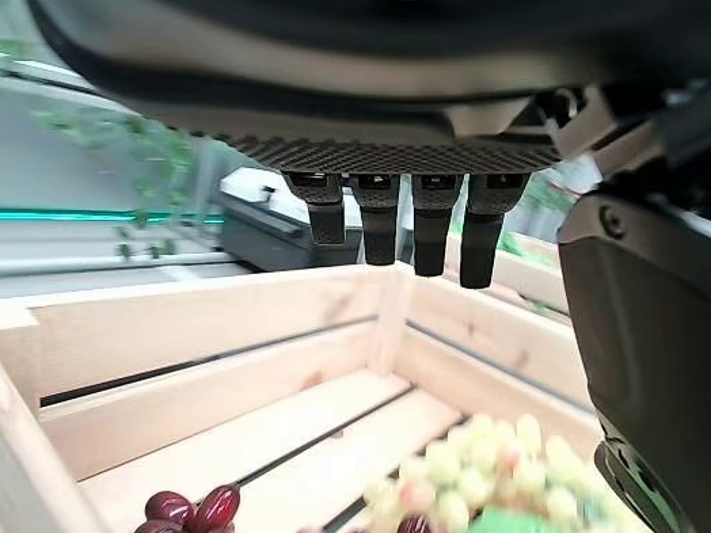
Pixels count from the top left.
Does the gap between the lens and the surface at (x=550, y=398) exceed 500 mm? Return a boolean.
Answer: false
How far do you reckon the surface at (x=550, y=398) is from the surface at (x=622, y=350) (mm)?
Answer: 357
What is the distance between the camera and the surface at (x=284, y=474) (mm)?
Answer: 312
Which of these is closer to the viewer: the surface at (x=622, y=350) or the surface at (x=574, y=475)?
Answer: surface at (x=622, y=350)
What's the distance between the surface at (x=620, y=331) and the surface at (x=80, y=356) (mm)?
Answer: 302
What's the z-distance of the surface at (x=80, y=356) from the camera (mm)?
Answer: 272
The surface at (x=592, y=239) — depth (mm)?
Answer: 63
